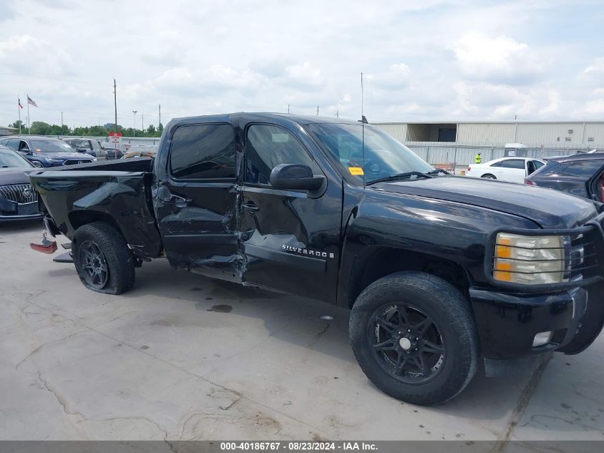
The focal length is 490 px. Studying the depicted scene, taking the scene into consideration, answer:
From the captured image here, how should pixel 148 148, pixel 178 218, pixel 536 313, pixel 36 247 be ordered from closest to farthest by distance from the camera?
pixel 536 313 → pixel 178 218 → pixel 36 247 → pixel 148 148

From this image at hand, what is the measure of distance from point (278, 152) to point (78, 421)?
7.96 ft

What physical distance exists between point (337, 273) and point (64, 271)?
4.50 meters

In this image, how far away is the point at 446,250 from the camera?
2.97 meters

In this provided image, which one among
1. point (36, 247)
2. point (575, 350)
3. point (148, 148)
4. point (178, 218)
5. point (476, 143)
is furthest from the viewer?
point (476, 143)

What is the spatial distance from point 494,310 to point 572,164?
5139 millimetres

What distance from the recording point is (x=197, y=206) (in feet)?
14.8

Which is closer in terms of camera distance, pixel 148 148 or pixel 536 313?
pixel 536 313

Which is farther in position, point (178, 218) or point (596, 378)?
point (178, 218)

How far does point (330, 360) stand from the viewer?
392 centimetres

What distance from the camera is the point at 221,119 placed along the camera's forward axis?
14.5ft

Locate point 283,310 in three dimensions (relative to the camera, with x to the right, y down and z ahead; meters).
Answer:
(-0.19, 0.87, 5.00)

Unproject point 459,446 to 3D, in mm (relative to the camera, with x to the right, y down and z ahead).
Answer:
(914, 1283, 2826)

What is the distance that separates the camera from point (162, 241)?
486cm

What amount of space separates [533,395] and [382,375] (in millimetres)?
1097

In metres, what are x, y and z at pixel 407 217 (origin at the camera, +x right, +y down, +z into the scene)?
(0.68, -0.06, 3.15)

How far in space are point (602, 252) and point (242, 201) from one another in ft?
8.85

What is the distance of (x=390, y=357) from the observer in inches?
133

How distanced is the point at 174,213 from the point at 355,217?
202cm

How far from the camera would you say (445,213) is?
3036 millimetres

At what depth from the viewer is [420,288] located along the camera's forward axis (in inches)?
120

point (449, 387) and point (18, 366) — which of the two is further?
point (18, 366)

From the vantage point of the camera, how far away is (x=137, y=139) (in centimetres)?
4617
